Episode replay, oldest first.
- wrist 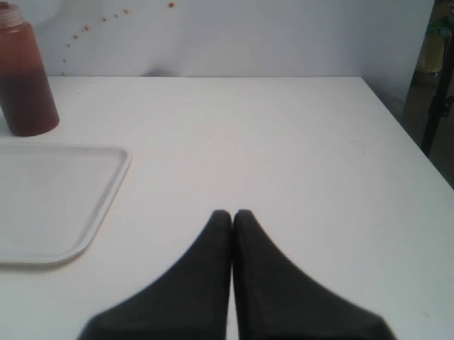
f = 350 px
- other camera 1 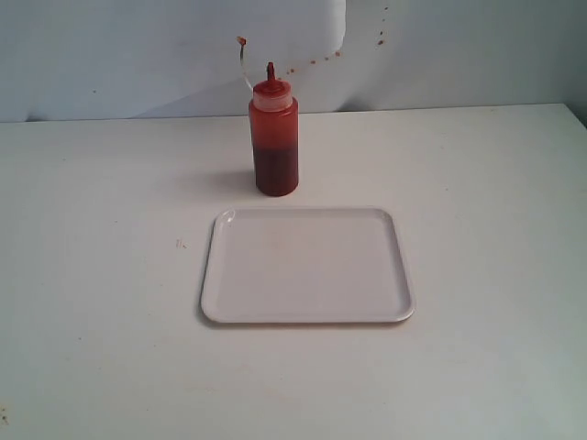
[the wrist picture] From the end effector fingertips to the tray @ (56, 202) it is 33 cm.
